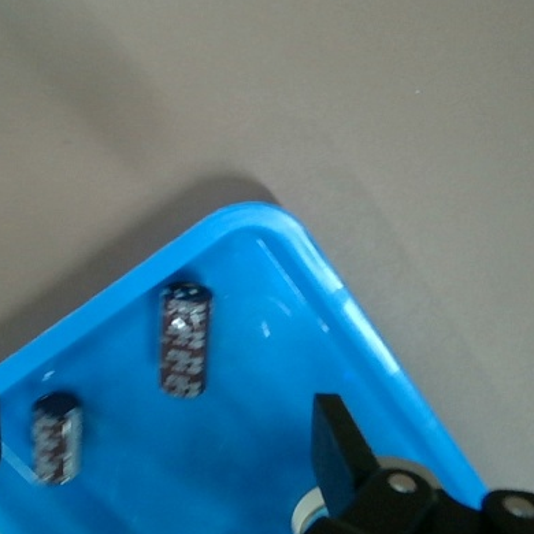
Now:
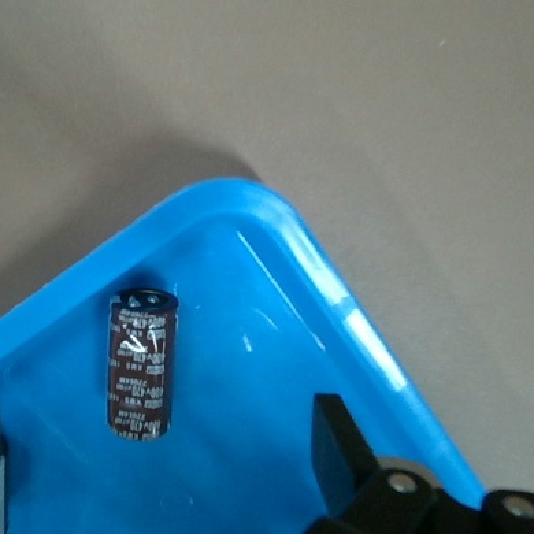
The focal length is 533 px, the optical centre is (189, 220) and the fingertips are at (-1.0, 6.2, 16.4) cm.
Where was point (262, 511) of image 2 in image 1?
[275, 459]
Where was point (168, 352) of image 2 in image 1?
[206, 331]
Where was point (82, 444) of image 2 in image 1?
[138, 402]
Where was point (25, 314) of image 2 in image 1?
[100, 304]
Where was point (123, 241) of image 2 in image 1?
[173, 250]
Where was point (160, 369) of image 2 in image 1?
[201, 343]
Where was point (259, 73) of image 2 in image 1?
[274, 116]
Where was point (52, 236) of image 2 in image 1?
[115, 244]
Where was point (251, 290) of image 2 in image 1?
[268, 283]
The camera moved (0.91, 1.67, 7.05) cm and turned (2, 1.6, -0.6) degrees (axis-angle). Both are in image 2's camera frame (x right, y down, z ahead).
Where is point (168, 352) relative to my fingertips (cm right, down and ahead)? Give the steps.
In image 1: (206, 331)
Lens distortion: small
Without the rotation = (206, 331) rotated by (-2, -1.6, 0.6) degrees = (190, 351)
Shift in x = 190 - 168 = 22 px
Pixels from centre = 190 - 189 = 1 px
Depth = (focal length * move right - pixels from centre * move ahead) / shift = (533 * 0.91 - 1 * 7.05) / 22 = (485.03 - 7.05) / 22 = 477.98 / 22 = 21.7 cm
Right of the camera = (x - centre x) * depth / focal length = (168 - 189) * 21.7 / 533 = -0.9 cm
Down from the camera = (y - centre y) * depth / focal length = (352 - 220) * 21.7 / 533 = 5.4 cm
Offset = (right, down, depth) - fingertips = (-0.9, 5.4, 21.7) - (-1.0, 6.2, 16.4) = (0.1, -0.8, 5.3) cm
Between the fingers? no
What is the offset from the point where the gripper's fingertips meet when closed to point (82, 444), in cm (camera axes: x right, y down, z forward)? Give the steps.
In image 1: (138, 402)
Lens distortion: small
Without the rotation = (138, 402) rotated by (-2, -1.6, 0.6) degrees = (120, 423)
Shift in x = 120 - 82 = 38 px
Pixels from centre = 120 - 189 = -69 px
Depth = (focal length * move right - pixels from centre * move ahead) / shift = (533 * 0.91 - (-69) * 7.05) / 38 = (485.03 - (-486.45)) / 38 = 971.48 / 38 = 25.6 cm
Right of the camera = (x - centre x) * depth / focal length = (82 - 189) * 25.6 / 533 = -5.1 cm
Down from the camera = (y - centre y) * depth / focal length = (444 - 220) * 25.6 / 533 = 10.8 cm
Offset = (right, down, depth) - fingertips = (-5.1, 10.8, 25.6) - (-1.0, 6.2, 16.4) = (-4.1, 4.6, 9.2) cm
Between the fingers? no
